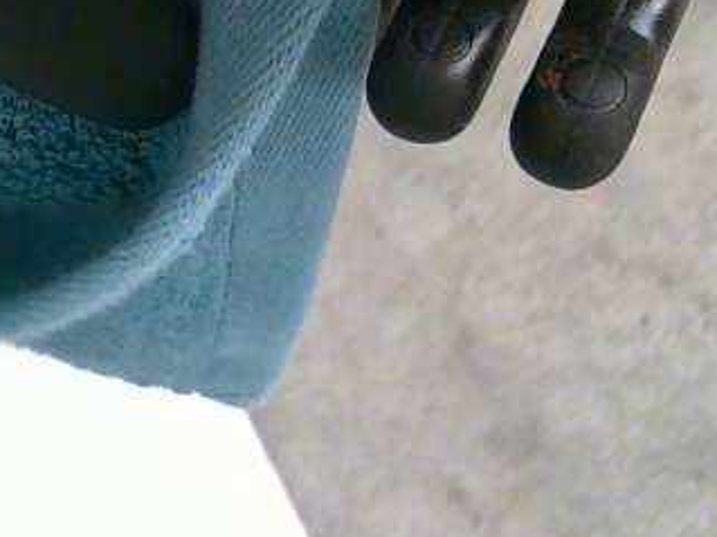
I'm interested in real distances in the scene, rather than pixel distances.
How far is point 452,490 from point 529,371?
95 millimetres

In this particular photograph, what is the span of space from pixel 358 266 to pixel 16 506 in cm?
26.2

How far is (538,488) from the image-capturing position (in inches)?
23.24

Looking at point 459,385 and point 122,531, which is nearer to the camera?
point 122,531

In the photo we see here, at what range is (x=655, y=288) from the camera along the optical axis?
55.6cm

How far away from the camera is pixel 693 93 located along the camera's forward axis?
0.532 meters

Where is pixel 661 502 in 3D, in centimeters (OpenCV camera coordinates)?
(18.5, 14.1, 57.6)

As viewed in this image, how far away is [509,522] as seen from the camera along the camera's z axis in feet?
1.963

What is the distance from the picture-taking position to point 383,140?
22.65 inches

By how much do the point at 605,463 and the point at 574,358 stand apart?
0.224 feet

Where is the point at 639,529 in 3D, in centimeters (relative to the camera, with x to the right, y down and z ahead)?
(17.2, 15.9, 58.1)

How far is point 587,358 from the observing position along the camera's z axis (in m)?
0.571

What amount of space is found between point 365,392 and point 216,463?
108mm

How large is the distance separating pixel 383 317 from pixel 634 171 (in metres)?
0.183

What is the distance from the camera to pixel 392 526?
0.615m

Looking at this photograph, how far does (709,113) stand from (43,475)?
421 millimetres

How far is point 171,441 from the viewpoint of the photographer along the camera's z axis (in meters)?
0.535

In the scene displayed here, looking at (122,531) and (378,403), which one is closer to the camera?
(122,531)

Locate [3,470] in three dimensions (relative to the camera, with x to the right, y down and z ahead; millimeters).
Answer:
(-167, 95, 417)

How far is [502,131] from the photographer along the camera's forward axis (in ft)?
1.831
